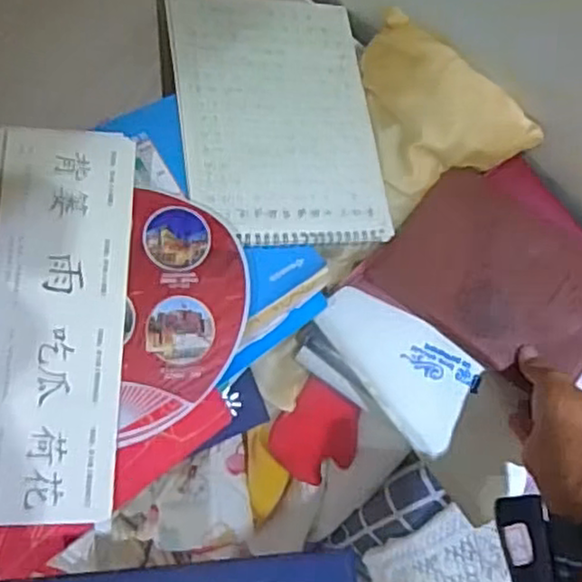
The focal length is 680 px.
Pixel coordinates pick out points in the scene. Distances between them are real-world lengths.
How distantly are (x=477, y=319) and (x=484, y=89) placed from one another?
0.21m

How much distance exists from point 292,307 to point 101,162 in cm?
20.6

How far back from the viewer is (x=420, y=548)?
0.84 m

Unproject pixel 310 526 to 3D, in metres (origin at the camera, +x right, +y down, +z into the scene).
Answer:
(0.028, 0.338, 0.982)

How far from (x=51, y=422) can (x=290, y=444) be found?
369 mm

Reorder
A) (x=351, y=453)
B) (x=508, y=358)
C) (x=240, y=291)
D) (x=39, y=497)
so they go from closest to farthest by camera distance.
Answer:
1. (x=39, y=497)
2. (x=240, y=291)
3. (x=508, y=358)
4. (x=351, y=453)

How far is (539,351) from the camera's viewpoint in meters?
0.62

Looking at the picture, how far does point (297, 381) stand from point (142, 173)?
1.057 ft

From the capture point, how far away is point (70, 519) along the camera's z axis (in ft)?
1.65

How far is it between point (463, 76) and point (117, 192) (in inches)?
13.07

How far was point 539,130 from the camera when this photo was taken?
0.62 m

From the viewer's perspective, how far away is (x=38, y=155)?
54.6 cm

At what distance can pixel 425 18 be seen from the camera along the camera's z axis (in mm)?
614

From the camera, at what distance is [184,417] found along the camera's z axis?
539 mm

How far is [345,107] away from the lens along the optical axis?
664 millimetres

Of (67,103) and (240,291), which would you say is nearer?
(240,291)

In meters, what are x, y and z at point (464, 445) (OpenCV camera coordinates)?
(0.168, 0.149, 0.654)

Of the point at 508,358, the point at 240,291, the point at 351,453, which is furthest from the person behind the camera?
the point at 351,453

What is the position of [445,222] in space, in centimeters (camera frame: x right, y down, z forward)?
(15.3, -6.8, 66.8)

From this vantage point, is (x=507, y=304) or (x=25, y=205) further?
(x=507, y=304)

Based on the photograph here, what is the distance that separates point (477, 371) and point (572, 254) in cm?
14.4

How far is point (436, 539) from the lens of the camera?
2.680ft

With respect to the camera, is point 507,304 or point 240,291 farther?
point 507,304
